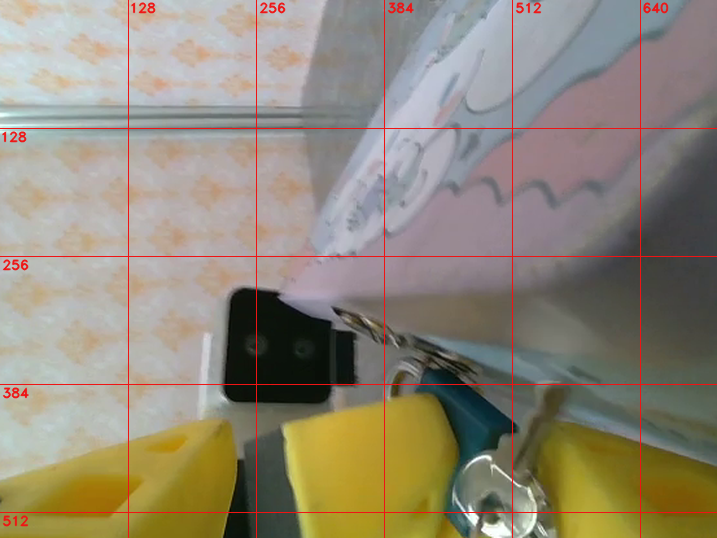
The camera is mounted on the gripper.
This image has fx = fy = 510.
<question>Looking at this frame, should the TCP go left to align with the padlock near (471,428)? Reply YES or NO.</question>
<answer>NO</answer>
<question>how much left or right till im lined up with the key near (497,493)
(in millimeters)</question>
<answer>21 right</answer>
